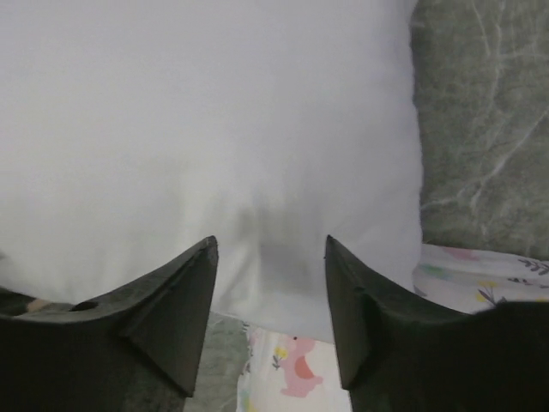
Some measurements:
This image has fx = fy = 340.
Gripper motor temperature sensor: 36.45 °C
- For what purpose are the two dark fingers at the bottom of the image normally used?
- Grasping and holding objects
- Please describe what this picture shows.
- Two dark gripper fingers are positioned over a soft, plain white item resembling a pillow, with a printed white fabric and a grey-green surface with pale, vein-like lines partly visible around it.
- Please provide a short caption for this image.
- Gripper above a soft white item
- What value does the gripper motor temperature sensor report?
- The gripper motor temperature sensor reports 36.45 °C.
- Tell me the distance from the camera to the point at (214,129). (in mm) A rough figure will do. Format: JSON
- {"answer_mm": 167}
